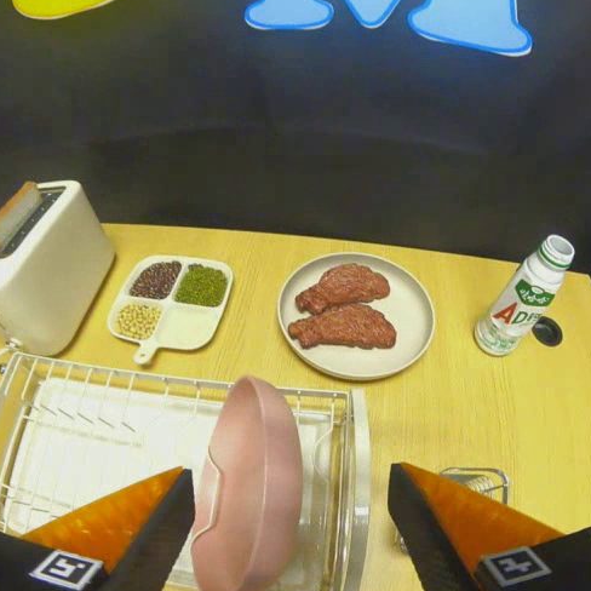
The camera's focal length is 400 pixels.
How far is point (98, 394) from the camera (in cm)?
42.6
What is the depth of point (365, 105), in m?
0.432
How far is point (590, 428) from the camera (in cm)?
39.4
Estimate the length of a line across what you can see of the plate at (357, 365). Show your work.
Actual size ≈ 20.4 cm
Opposite edges: (279, 316), (434, 316)
Size in pixels = 434 - 279 = 155 px
